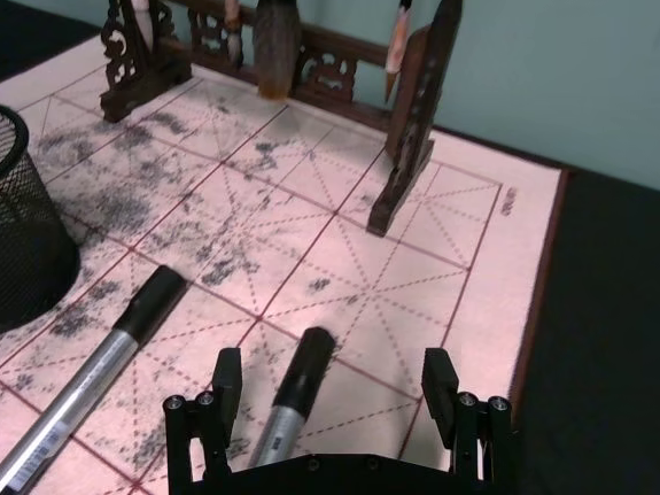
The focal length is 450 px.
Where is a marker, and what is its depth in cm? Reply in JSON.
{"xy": [32, 455], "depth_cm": 19.6}
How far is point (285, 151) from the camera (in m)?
0.373
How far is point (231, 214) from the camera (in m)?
0.321
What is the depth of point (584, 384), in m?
0.242
